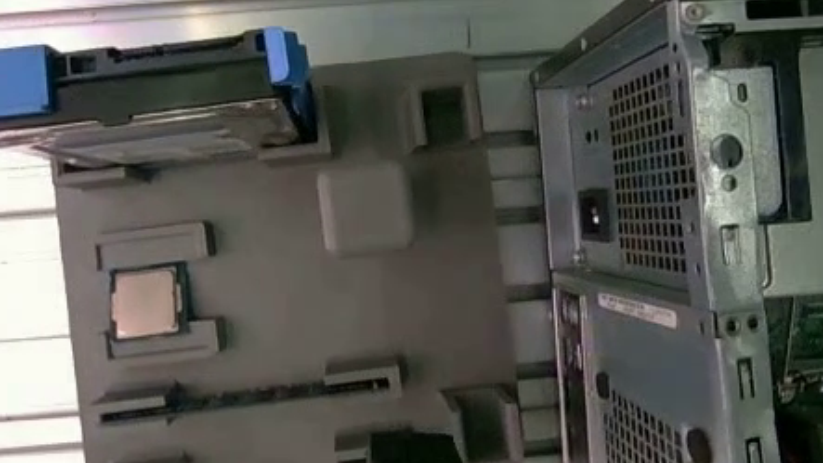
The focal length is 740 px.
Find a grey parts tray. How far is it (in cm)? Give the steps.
Pixel: (287, 304)
Edge pixels: (69, 307), (497, 255)
Size in the image = √((497 − 69)² + (307 − 255)²) = 431 px
Actual size ≈ 21.5 cm
Distance = focal length × actual size ÷ size in the image = 740 × 21.5 ÷ 431 = 36.9 cm
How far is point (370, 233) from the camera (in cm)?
23.2
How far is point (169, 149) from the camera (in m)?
0.306
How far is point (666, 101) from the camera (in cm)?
25.1
